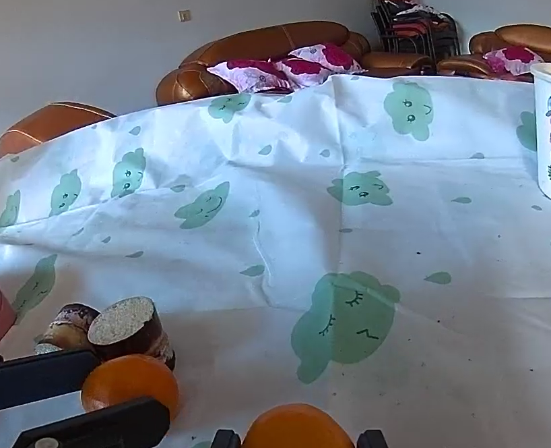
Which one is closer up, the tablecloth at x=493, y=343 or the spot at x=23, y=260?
Pretty sure it's the tablecloth at x=493, y=343.

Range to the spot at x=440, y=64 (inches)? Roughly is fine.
It's 124 inches away.

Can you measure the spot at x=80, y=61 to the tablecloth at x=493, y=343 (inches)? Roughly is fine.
It comes to 109 inches.

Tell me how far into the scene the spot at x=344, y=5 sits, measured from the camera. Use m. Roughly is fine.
Approximately 3.78 metres.

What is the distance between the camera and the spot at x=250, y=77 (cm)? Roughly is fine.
That's 247 centimetres.

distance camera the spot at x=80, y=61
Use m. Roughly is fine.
The depth is 2.30 metres.

